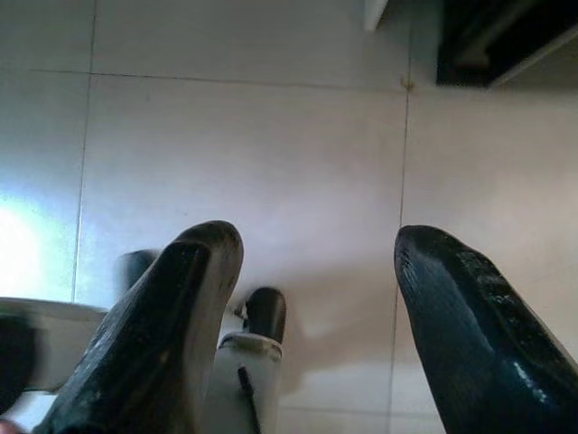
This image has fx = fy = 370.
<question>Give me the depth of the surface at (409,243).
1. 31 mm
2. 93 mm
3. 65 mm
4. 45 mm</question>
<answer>2</answer>
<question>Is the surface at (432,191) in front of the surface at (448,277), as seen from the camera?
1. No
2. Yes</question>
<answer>1</answer>
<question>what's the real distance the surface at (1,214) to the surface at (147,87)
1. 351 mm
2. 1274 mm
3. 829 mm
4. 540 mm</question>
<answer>1</answer>
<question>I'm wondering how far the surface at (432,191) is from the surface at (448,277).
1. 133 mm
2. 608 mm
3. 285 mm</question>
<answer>2</answer>
